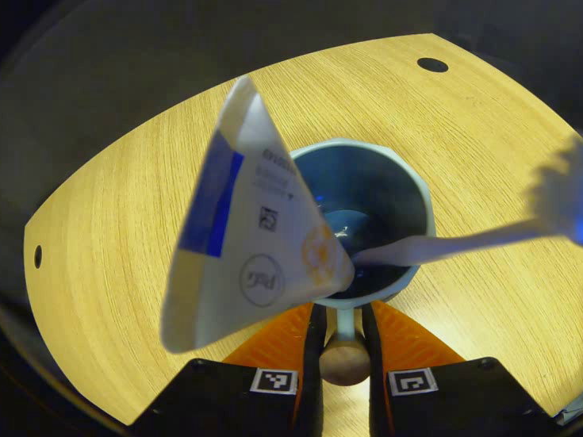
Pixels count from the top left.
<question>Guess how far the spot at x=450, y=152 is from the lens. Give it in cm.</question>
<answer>26.1 cm or so.</answer>
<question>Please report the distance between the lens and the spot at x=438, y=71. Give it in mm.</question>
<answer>About 319 mm from the camera.</answer>
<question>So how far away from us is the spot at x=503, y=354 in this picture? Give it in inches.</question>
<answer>Maybe 6.3 in.</answer>
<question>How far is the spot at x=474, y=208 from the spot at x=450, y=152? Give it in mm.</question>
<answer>Around 90 mm.</answer>
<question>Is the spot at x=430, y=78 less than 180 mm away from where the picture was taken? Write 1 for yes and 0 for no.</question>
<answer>0</answer>
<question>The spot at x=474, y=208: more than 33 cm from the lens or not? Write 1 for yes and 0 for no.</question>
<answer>0</answer>
